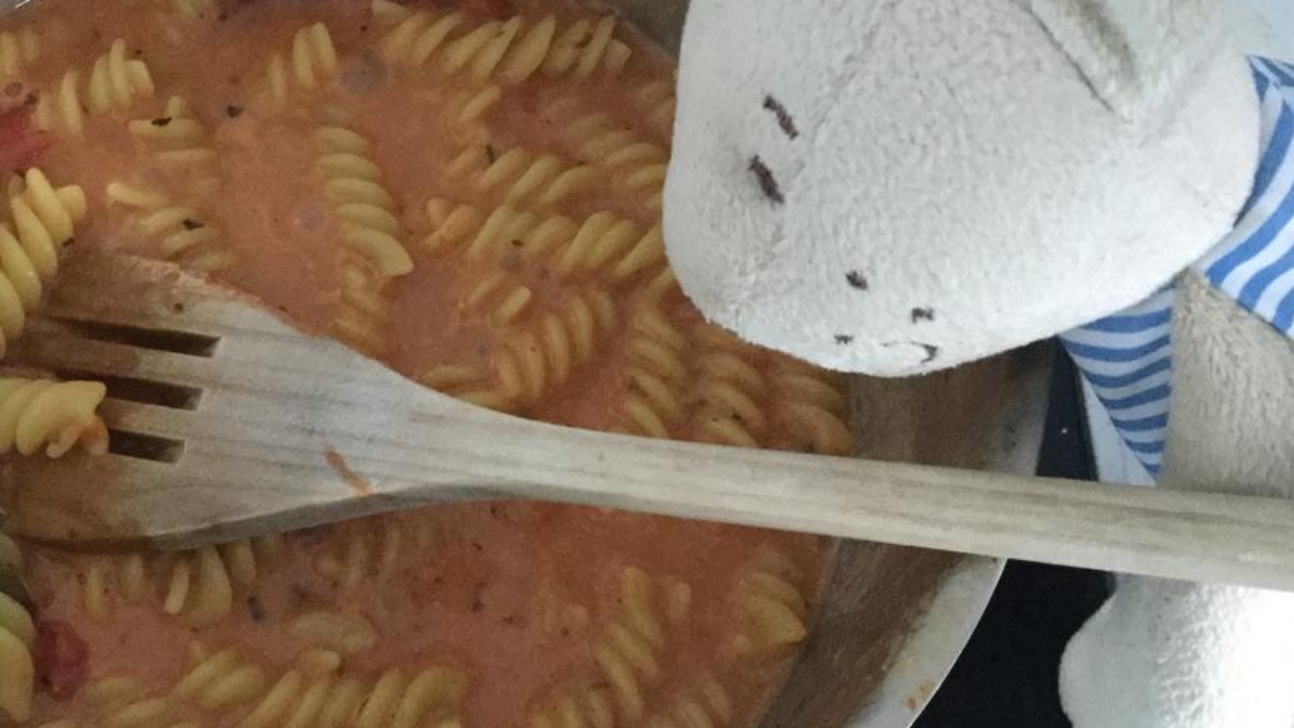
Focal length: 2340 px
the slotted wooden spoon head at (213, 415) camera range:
35 cm.
